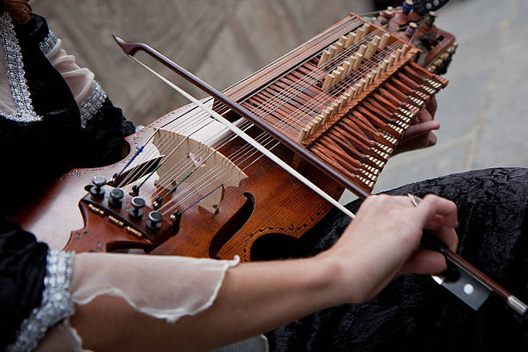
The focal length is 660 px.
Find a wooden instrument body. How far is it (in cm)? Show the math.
Position in the image: (198, 225)
Edges: (40, 239), (443, 84)
Apparent size = sqrt((443 - 40)**2 + (239 - 84)**2) = 432 px
Real size ~ 53.7 cm
Depth = focal length * real size / apparent size = 660 * 53.7 / 432 = 82.0 cm
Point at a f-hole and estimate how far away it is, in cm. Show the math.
Position in the image: (232, 225)
Edges: (209, 255), (254, 197)
Apparent size = sqrt((254 - 209)**2 + (255 - 197)**2) = 73 px
Real size ~ 9.3 cm
Depth = focal length * real size / apparent size = 660 * 9.3 / 73 = 84.1 cm
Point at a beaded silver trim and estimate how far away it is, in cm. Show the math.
Position in the image: (91, 103)
Edges: (81, 126), (100, 86)
Apparent size = sqrt((100 - 81)**2 + (126 - 86)**2) = 44 px
Real size ~ 6.3 cm
Depth = focal length * real size / apparent size = 660 * 6.3 / 44 = 94.5 cm
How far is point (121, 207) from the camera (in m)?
0.764
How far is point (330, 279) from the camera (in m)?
0.655
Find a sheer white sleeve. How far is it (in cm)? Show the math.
Position in the image: (150, 281)
Edges: (72, 276), (219, 286)
Apparent size = sqrt((219 - 72)**2 + (286 - 276)**2) = 147 px
Real size ~ 14.1 cm
Depth = focal length * real size / apparent size = 660 * 14.1 / 147 = 63.3 cm
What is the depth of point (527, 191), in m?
0.835
